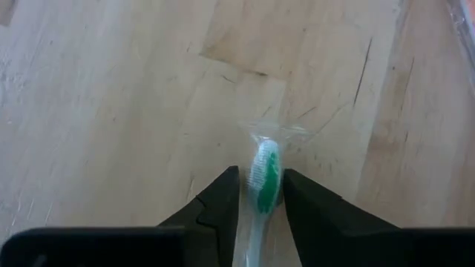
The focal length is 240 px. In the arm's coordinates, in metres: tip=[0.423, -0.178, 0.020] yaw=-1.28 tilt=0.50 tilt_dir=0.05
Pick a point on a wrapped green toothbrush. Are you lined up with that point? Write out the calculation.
Wrapped green toothbrush: at (263, 178)
Going straight down, the gripper lands at: (261, 177)
Gap right in the picture ~ 0.000 m
Gap up in the picture ~ 0.000 m
Picture right, in the arm's axes = (cos(yaw), sin(yaw)) = (cos(-1.28), sin(-1.28)) = (0.287, -0.958)
Picture up, in the arm's axes = (-sin(yaw), cos(yaw)) = (0.958, 0.287)
Move = gap right * picture right + gap up * picture up = 0.000 * (0.287, -0.958) + 0.000 * (0.958, 0.287) = (0.000, 0.000) m
New position = tip + move = (0.423, -0.178) + (0.000, 0.000) = (0.423, -0.178) m
Length of the move = sqrt(0.000**2 + 0.000**2) = 0.000 m
Lined up (within 0.02 m)? 0.000 < 0.02, so yes
